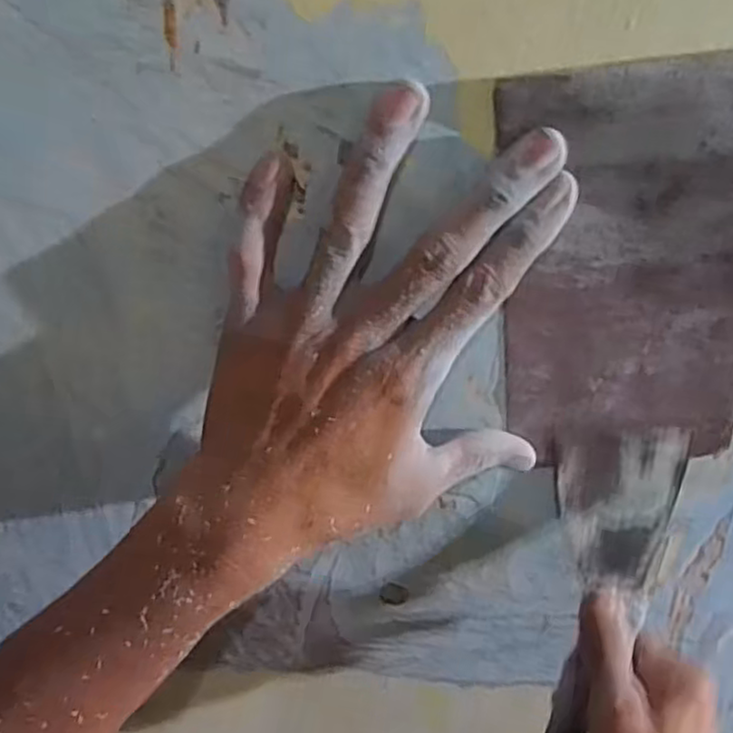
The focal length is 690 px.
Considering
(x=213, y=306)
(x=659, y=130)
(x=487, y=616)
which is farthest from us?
(x=487, y=616)

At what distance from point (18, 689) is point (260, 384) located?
151 mm

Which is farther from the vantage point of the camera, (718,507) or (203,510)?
(718,507)

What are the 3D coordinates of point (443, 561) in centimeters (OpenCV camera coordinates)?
(4.2, 10.7, 36.5)

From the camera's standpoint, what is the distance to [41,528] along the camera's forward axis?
0.360m

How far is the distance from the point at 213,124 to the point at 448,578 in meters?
0.257

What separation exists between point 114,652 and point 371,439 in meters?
0.127

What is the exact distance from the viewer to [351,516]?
267 millimetres

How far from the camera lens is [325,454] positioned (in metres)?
0.254

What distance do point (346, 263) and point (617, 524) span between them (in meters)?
0.189

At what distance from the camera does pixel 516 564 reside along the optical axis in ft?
1.200

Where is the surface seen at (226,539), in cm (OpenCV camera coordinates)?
(-5.2, 6.5, 24.9)

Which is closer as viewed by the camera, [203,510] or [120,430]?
[203,510]

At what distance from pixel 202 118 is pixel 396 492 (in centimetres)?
15.2

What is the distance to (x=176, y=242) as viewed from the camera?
26.7cm

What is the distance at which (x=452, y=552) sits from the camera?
359 mm

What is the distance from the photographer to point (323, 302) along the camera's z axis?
25.6cm

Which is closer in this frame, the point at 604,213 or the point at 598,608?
the point at 604,213

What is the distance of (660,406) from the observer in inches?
11.84

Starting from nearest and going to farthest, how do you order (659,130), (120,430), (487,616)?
(659,130)
(120,430)
(487,616)

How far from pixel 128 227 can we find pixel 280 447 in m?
0.099

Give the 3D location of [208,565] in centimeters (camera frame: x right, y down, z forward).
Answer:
(-5.8, 7.5, 24.8)

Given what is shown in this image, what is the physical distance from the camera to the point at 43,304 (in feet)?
0.935
